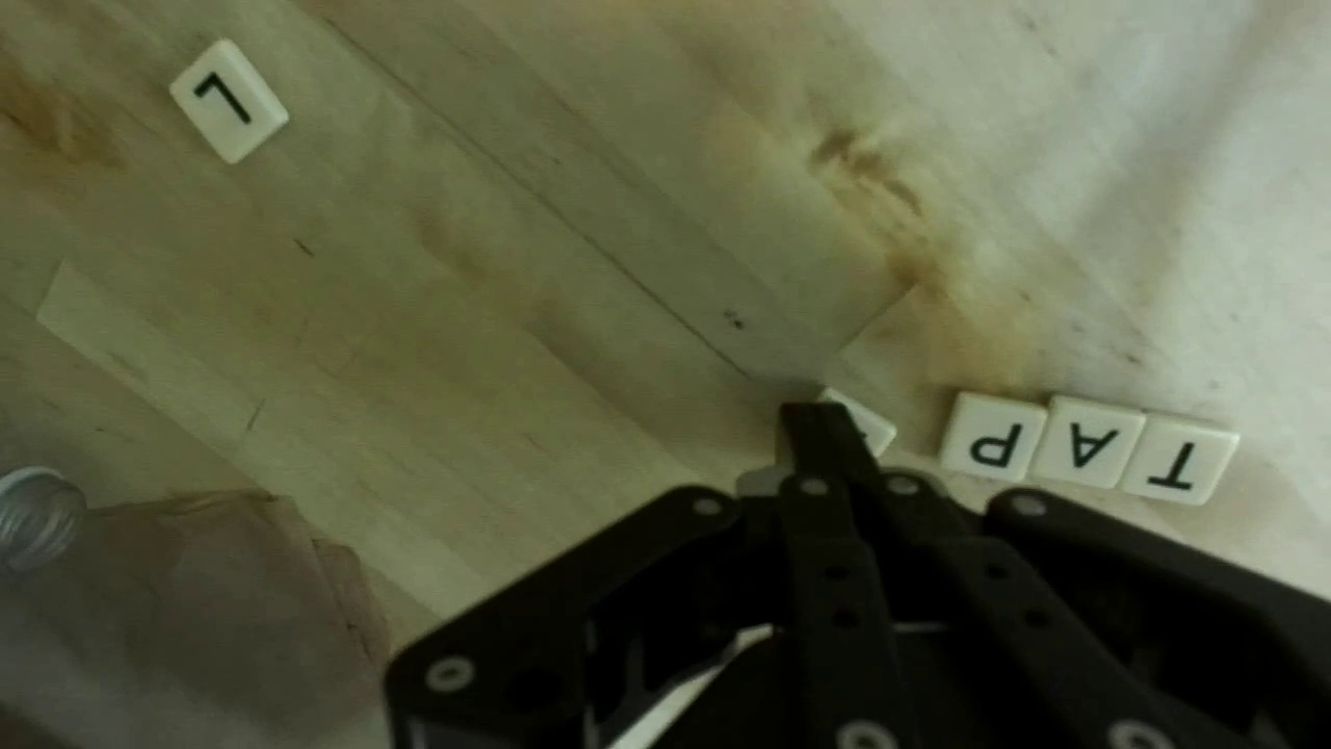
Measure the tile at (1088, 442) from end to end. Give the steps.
True size ≈ 1.8 cm
Edge pixels: (1044, 434), (1131, 451)
Size in pixels = √((1131 − 1044)² + (451 − 434)²) = 89 px
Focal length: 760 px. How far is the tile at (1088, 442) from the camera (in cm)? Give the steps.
Depth = focal length × true size / size in pixels = 760 × 1.8 / 89 = 15.4 cm
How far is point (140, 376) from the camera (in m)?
0.20
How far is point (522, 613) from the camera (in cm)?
9.5
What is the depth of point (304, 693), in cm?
24.4
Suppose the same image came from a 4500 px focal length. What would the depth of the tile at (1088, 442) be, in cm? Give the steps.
Depth = focal length × true size / size in pixels = 4500 × 1.8 / 89 = 91.0 cm
